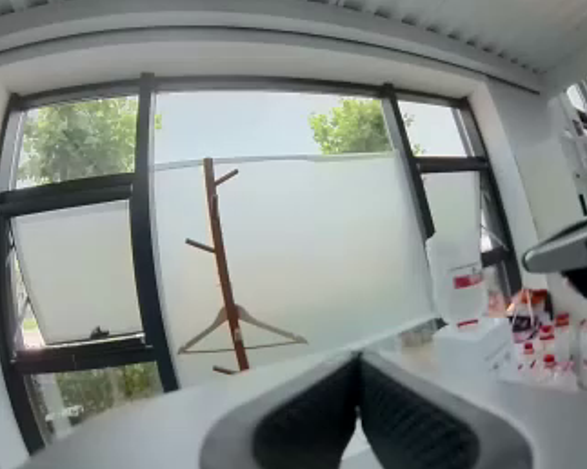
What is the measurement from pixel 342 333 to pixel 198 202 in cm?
111.7

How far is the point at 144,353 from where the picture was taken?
1261mm

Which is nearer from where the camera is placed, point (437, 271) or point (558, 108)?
point (437, 271)

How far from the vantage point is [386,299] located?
167.2cm

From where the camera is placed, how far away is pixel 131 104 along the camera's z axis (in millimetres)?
1518

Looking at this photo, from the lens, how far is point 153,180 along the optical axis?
146.0 cm

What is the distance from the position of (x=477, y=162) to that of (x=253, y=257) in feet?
6.307

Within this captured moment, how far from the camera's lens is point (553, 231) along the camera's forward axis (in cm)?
150.6

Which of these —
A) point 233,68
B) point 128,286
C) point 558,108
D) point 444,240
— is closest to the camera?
point 444,240

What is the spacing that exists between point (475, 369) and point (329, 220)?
1.130 m

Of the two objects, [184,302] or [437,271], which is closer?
[437,271]

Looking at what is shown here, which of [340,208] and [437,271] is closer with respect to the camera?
[437,271]

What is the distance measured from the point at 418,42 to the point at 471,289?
1.678 meters

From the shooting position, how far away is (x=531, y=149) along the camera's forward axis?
1557mm

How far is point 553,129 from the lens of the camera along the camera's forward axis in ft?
6.668

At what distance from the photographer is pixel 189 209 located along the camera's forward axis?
1.506m

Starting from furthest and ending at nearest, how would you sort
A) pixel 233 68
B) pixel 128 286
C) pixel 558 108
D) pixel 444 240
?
pixel 558 108
pixel 233 68
pixel 128 286
pixel 444 240

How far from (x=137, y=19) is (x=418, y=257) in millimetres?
2224

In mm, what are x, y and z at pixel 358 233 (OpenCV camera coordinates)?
(410, -4, 1693)

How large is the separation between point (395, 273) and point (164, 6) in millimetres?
2070

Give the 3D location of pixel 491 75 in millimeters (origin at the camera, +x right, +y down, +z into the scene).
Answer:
(1727, -1444, 1825)

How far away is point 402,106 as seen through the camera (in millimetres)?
1953

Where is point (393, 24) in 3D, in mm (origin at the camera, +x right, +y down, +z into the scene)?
(631, -1447, 1496)
